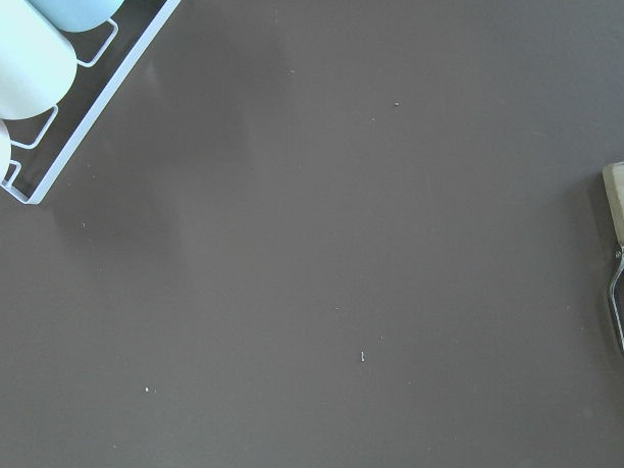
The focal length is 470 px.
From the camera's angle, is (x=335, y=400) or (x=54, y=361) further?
(x=54, y=361)

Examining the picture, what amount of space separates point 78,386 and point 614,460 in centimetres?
43.9

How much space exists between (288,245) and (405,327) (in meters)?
0.116

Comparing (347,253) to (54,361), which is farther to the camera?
(54,361)

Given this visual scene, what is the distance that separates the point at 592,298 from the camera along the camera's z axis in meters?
0.366

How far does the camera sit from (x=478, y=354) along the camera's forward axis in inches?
14.75

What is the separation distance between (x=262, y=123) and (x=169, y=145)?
8.2 centimetres

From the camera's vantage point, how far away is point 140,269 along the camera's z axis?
404mm

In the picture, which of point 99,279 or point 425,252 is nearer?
point 425,252

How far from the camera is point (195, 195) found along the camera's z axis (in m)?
0.399

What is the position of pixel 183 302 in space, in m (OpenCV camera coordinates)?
(-0.109, 0.058, 0.400)

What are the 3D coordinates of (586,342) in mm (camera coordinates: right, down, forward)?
(213, 84, 366)

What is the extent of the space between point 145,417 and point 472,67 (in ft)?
1.296

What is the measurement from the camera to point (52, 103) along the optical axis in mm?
329

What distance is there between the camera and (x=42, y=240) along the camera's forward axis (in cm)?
41.3

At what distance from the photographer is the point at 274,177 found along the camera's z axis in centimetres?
39.3

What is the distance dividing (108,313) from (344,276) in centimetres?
20.4

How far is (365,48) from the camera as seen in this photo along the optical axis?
0.387 meters

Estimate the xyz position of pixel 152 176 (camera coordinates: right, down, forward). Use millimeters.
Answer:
(-136, -49, 403)

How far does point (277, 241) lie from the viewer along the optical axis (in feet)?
1.286

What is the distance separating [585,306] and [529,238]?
2.65 inches
